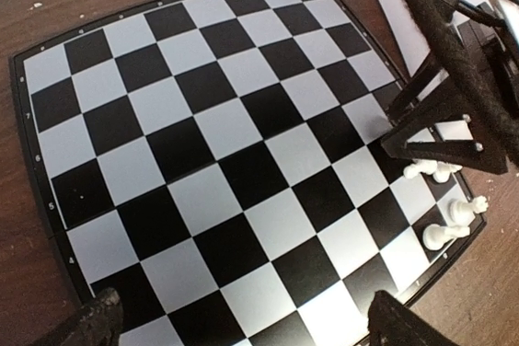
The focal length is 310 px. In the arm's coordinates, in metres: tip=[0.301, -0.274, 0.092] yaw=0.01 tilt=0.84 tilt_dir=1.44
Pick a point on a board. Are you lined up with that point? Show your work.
Board: pixel (216, 150)
Going straight down, the gripper lands at: (227, 297)
Offset right in the picture ≈ -0.008 m
Offset up in the picture ≈ 0.082 m
Picture right, in the arm's axes = (cos(yaw), sin(yaw)) = (cos(0.01), sin(0.01)) = (1.000, 0.010)
Picture up, in the arm's axes = (-sin(yaw), cos(yaw)) = (-0.010, 1.000)
Move = offset right × picture right + offset up × picture up = -0.008 × (1.000, 0.010) + 0.082 × (-0.010, 1.000) = (-0.009, 0.082) m
Goal = tip + move = (0.301, -0.274) + (-0.009, 0.082) = (0.292, -0.192) m
Length of the move = √((-0.009)² + 0.082²) = 0.082 m
Lined up (within 0.02 m)? 0.082 ≥ 0.02, so no
